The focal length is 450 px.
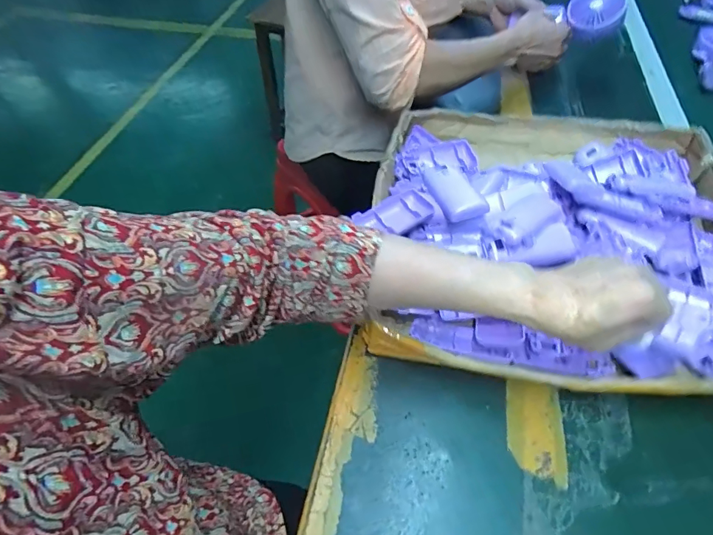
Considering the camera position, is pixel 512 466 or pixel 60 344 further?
pixel 512 466

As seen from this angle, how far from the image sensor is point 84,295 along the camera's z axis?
0.209 meters

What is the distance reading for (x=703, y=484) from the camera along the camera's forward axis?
0.358 meters

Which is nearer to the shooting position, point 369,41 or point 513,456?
point 513,456

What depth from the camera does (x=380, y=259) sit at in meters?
0.331

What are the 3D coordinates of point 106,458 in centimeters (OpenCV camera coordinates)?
(-12.2, 9.4, 22.9)

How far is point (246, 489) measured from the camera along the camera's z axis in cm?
48.0

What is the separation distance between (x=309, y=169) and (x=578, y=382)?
0.750 metres

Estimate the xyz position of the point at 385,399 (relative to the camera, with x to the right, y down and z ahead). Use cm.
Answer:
(2.8, 12.3, 41.8)

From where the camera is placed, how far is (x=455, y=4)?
760 millimetres

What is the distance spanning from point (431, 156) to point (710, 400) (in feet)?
1.329

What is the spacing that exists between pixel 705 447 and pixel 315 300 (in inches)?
14.28

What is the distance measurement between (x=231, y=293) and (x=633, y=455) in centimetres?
36.3

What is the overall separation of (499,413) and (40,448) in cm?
34.3

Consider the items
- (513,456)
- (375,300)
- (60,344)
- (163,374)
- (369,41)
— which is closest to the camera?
(60,344)

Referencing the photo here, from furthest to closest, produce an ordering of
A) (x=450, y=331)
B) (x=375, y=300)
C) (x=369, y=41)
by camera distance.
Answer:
(x=369, y=41) > (x=450, y=331) > (x=375, y=300)

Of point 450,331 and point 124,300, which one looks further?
point 450,331

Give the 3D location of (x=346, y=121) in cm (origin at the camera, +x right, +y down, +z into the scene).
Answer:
(-1.7, -28.4, 87.3)

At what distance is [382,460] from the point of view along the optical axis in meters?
0.386

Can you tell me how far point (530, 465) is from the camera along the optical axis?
0.376 metres

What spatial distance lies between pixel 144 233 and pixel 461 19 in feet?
2.855

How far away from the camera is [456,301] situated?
1.086 feet

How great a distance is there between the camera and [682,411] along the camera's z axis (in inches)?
15.39
